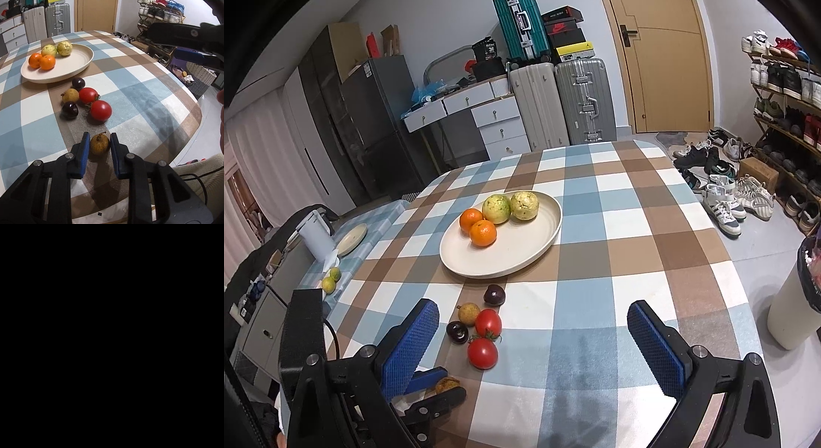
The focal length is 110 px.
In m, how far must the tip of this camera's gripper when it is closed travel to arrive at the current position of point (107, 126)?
0.048

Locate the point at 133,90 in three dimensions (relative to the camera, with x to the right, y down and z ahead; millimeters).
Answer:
(51, -51, 244)

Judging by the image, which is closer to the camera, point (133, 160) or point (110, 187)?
point (133, 160)

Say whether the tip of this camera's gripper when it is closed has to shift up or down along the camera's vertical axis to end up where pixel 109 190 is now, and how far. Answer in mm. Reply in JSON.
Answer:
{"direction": "down", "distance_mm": 80}

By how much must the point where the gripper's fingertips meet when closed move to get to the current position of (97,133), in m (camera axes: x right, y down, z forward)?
(-0.008, 0.005, 0.038)

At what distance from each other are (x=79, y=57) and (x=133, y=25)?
8.383 ft

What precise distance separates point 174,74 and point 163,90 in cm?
65.1

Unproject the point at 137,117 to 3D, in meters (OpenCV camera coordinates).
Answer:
(0.049, 0.011, 0.199)

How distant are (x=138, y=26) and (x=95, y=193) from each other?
2.110m

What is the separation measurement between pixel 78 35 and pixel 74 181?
677 millimetres

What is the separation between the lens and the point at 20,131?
139 millimetres

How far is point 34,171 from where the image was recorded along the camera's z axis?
5.0 centimetres

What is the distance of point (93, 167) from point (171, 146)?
14.6 cm

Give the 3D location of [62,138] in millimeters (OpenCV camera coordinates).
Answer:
(-77, 43, 153)

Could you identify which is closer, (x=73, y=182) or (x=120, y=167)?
(x=120, y=167)

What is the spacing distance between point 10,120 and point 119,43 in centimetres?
52.3

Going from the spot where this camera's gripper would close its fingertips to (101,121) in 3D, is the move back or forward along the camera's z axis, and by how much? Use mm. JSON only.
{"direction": "forward", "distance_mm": 51}

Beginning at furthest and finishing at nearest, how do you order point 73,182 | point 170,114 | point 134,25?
point 134,25, point 170,114, point 73,182

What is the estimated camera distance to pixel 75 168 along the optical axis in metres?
0.067

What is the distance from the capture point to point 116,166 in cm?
7.6

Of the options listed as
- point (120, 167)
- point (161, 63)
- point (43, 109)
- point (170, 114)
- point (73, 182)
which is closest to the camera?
point (120, 167)

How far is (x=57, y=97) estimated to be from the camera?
0.649ft

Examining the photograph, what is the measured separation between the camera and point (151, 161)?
0.153 meters

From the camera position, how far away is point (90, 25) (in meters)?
1.917

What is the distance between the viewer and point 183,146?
17.5 cm

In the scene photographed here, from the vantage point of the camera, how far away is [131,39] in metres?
1.787

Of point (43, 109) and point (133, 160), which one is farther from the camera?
point (43, 109)
